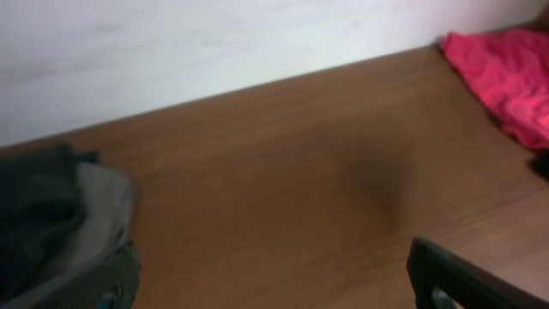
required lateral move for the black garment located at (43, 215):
left
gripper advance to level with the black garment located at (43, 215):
171 mm
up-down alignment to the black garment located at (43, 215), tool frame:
down 120 mm
